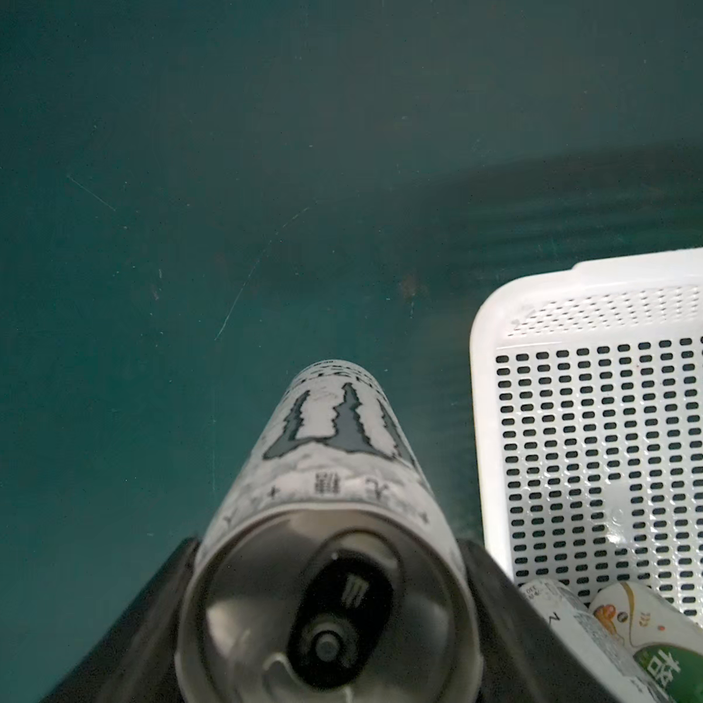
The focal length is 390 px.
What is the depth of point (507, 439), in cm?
31.6
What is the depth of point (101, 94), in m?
0.344
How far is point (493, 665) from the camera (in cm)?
7.1
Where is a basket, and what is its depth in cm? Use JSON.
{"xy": [686, 384], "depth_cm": 30.6}
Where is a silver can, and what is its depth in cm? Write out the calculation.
Position in the image: (327, 608)
Edge pixels: (207, 531), (450, 531)
Span in pixels = 450 - 207 = 243 px
Real span ≈ 4.8 cm
Distance = focal length * real span / span in pixels = 390 * 4.8 / 243 = 7.7 cm
